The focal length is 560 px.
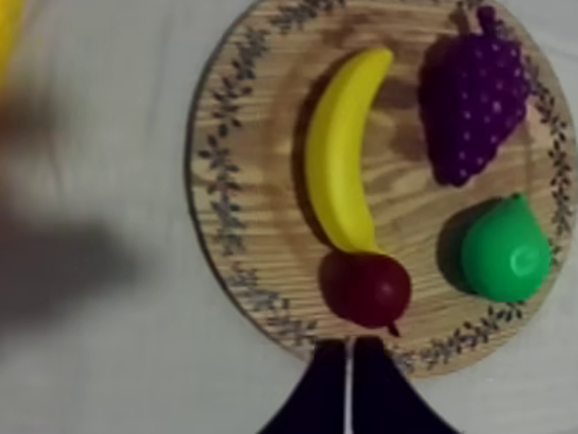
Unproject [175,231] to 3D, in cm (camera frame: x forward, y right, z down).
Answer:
(38.0, -7.8, 1.0)

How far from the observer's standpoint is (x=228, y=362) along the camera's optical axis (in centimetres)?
38.3

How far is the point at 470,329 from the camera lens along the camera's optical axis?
42.4 centimetres

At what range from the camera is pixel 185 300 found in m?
0.379

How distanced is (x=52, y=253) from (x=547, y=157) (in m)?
0.400

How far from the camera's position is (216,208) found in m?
0.381

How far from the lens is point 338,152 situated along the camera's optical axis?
374 mm

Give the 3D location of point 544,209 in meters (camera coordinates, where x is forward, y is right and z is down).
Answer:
(0.440, 0.216, -0.006)

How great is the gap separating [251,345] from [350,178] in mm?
136

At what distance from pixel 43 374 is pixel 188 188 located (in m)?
0.166

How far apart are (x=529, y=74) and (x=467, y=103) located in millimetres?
104

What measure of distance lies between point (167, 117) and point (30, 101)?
0.332ft

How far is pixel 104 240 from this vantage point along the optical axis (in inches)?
14.46

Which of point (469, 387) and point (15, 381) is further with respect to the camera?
point (469, 387)

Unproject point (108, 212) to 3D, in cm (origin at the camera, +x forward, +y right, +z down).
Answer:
(37.0, -12.4, -0.3)

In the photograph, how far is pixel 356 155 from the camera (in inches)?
15.01

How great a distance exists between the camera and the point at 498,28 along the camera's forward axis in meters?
0.430

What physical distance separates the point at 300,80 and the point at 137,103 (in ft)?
0.391

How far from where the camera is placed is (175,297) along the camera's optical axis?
0.378m

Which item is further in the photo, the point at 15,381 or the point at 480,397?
the point at 480,397
